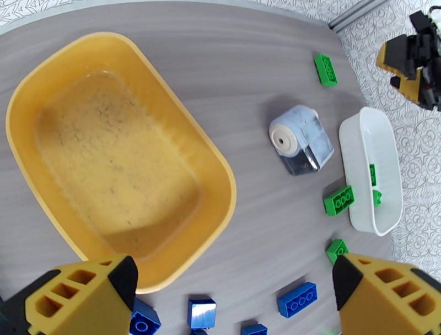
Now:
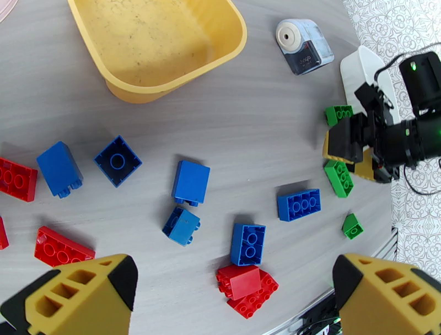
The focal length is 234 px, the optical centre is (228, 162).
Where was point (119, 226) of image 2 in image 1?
out of view
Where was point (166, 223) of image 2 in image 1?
out of view
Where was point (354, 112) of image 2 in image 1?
[354, 192]
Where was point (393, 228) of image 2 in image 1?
hidden
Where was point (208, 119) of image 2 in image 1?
[208, 259]
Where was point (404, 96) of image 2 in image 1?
[406, 141]
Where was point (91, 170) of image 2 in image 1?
hidden
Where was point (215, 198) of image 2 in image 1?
[223, 316]
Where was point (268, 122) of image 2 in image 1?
[266, 240]
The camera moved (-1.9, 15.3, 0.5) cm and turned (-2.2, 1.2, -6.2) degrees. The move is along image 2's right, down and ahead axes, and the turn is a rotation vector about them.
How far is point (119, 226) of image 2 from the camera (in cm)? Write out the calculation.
Same point in image 1: out of view, so can't triangulate
Depth by eye ≈ 20.6 cm
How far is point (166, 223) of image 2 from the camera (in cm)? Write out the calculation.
Same point in image 1: out of view, so can't triangulate
Depth by eye ≈ 22.9 cm
